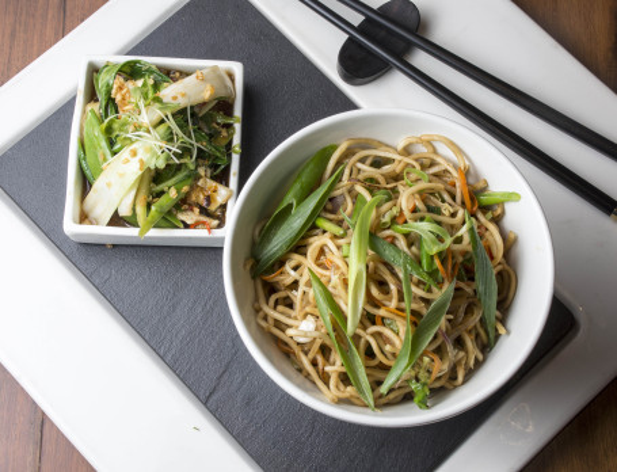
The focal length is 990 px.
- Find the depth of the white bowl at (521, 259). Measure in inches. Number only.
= 20.3
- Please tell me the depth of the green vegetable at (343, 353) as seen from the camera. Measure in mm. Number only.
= 497
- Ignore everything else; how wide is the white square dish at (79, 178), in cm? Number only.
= 10.5
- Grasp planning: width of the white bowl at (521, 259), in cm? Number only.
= 16.9
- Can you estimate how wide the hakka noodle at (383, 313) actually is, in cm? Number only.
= 14.9
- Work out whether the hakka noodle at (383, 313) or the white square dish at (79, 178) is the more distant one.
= white square dish
